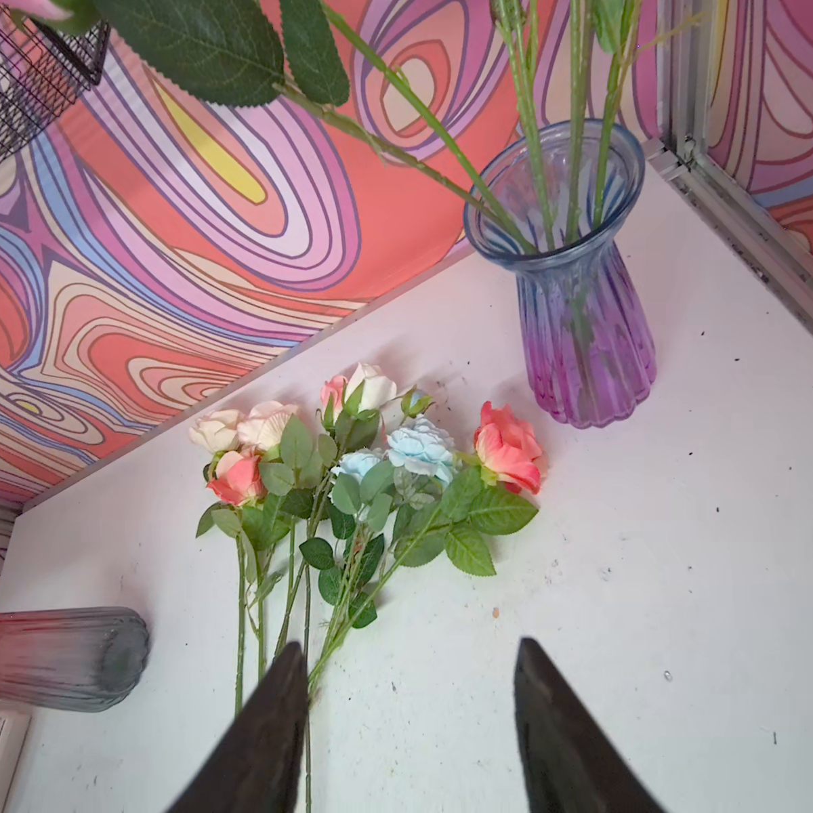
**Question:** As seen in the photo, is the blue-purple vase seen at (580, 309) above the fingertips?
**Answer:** yes

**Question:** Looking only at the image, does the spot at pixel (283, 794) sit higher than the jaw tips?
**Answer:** no

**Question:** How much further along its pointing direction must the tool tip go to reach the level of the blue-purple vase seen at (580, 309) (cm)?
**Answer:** approximately 23.8 cm

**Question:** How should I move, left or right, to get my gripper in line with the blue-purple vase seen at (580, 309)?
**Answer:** right

